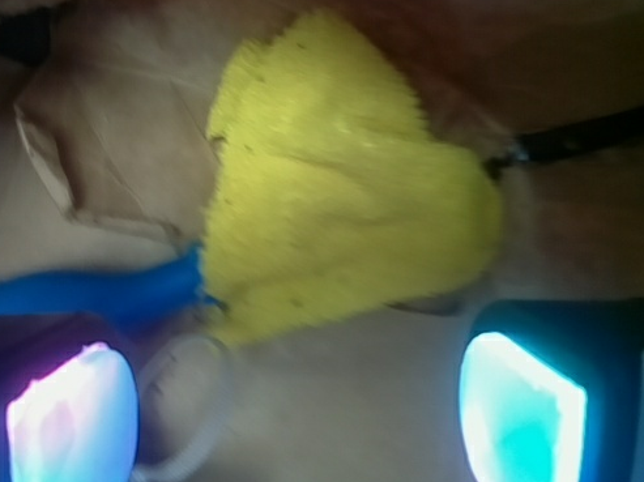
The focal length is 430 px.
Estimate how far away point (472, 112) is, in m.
0.12
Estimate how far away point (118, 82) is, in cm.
13.6
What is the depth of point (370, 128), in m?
0.10
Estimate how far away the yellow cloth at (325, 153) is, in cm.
11.2
